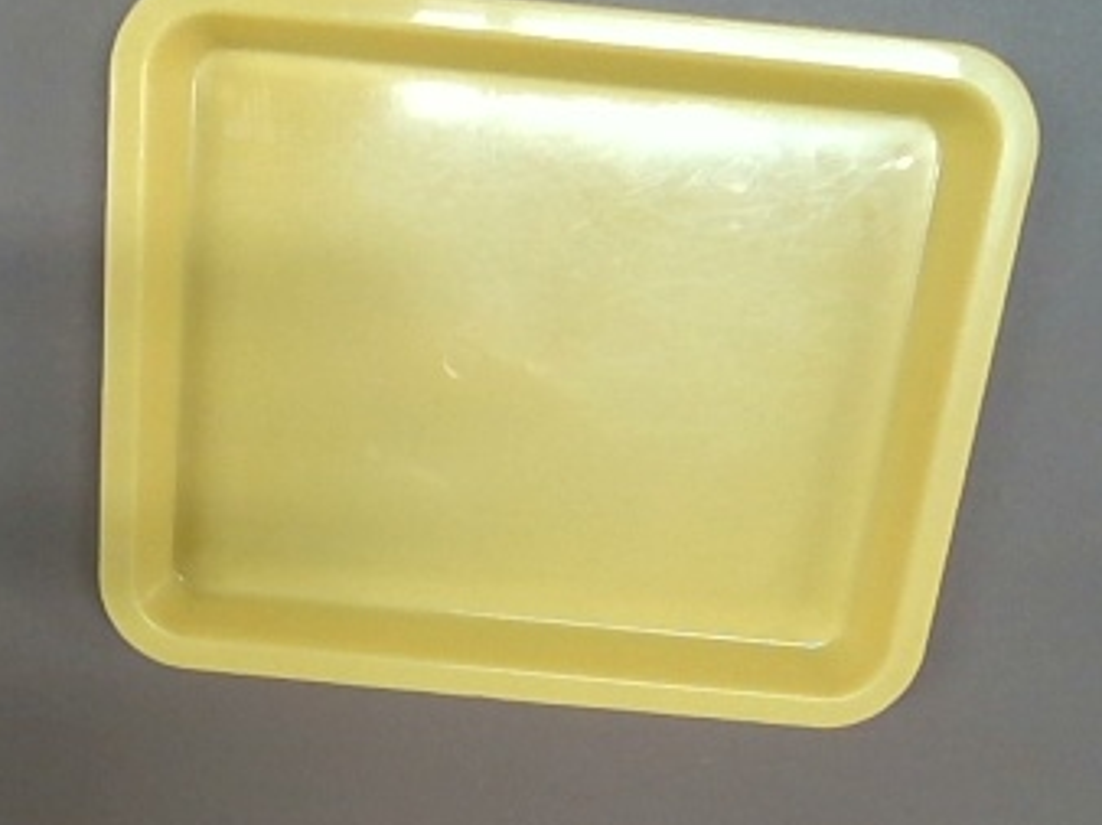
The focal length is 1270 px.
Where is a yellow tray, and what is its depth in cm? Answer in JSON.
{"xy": [552, 337], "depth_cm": 49.6}
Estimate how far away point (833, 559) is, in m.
0.520
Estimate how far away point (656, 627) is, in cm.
53.1
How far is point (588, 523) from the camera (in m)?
0.518
